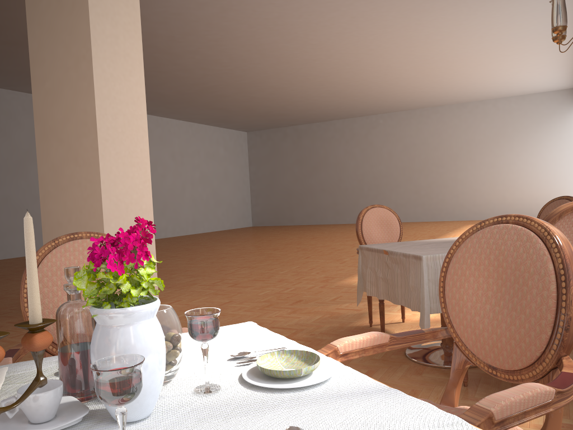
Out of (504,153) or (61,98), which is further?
(504,153)

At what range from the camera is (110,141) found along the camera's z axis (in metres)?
4.72

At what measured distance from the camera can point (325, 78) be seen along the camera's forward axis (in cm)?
1241

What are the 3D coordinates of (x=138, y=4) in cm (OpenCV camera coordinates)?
(-152, -222, 509)

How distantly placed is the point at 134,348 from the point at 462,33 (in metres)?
10.1

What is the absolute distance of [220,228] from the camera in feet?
62.9

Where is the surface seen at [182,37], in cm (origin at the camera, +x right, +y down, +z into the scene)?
(-185, -326, 881)

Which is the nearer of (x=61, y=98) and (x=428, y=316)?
(x=428, y=316)

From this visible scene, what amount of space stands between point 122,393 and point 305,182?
19.4 m

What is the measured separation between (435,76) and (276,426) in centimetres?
1339

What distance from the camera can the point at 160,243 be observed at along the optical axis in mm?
13857

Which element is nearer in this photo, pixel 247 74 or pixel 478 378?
pixel 478 378

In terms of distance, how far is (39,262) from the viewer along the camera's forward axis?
1.54 meters

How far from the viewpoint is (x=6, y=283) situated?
24.4 ft

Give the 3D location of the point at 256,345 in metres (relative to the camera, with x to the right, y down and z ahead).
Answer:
(-0.07, 0.28, 1.10)

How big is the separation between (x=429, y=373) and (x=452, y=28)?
805 cm

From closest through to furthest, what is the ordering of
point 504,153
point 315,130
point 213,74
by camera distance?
1. point 213,74
2. point 504,153
3. point 315,130

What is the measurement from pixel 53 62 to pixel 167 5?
313 cm

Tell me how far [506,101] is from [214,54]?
35.1ft

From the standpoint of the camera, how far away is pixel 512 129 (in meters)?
16.2

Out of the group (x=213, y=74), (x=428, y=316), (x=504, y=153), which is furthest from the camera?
(x=504, y=153)

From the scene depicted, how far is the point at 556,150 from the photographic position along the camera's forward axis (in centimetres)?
1563

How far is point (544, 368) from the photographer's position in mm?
1126
